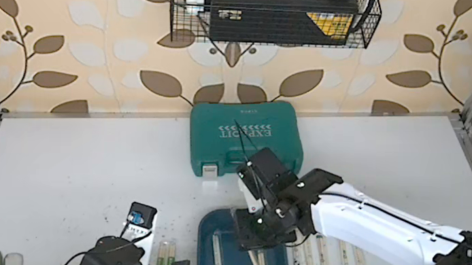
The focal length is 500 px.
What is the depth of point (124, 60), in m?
1.132
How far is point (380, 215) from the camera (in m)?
0.587
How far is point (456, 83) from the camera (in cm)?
118.3
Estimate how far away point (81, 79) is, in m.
1.177
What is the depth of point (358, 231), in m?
0.598
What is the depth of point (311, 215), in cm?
64.9
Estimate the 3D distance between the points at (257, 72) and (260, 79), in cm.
2.9
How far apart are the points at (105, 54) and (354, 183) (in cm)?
62.1
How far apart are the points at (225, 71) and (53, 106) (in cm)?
43.9
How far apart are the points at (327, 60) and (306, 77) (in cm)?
6.4
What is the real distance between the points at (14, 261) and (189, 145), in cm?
44.1
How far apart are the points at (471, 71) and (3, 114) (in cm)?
113.7
